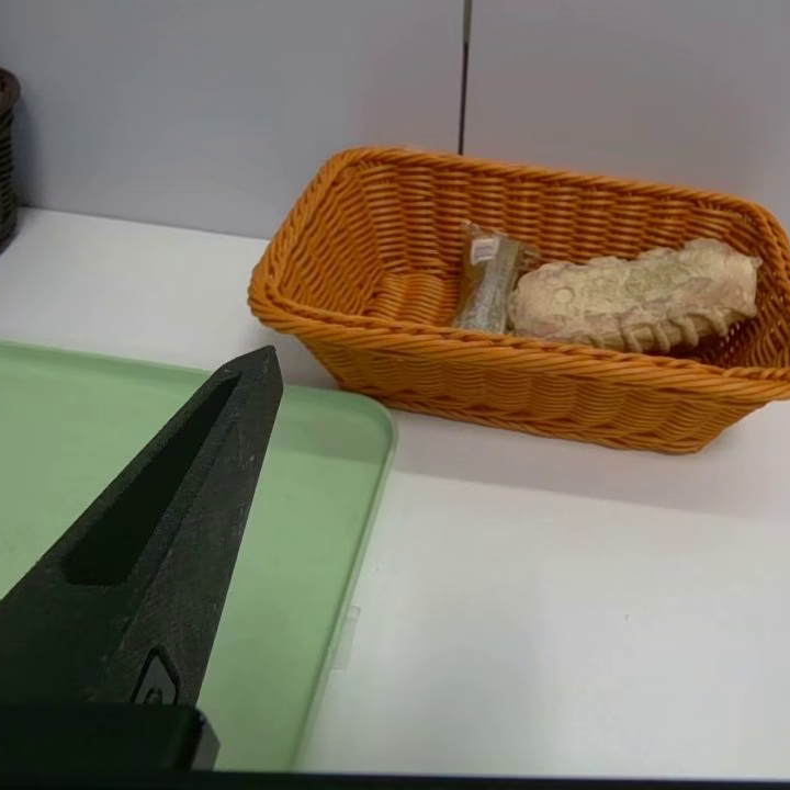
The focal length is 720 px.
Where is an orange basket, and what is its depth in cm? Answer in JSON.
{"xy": [353, 289], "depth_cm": 46.8}
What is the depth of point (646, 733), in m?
0.305
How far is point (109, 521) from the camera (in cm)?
8.4
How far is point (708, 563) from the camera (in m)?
0.370
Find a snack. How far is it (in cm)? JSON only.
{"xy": [651, 303], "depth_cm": 41.4}
